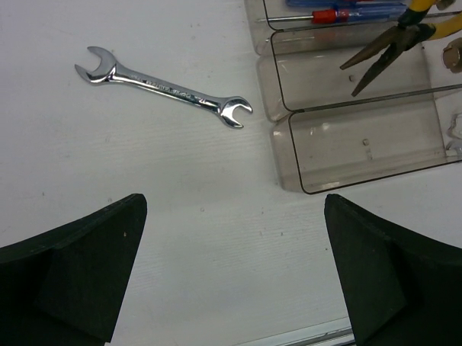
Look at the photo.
A cursor meant for the silver open-end wrench @ (110,71) was placed on the screwdriver @ (385,11) by mistake. Which direction, as seen in this photo, corrects it: right or left?
left
Reading the photo as a north-up map, which of the silver open-end wrench @ (110,71) or the screwdriver @ (385,11) would you reach first when walking in from its southern edge?
the silver open-end wrench
To centre the screwdriver @ (385,11) in view, should the wrist camera pan left or right?
right
For the silver open-end wrench @ (110,71) to come late in a sideways sweep across the picture, which side should the sweep start on, left or right?
right
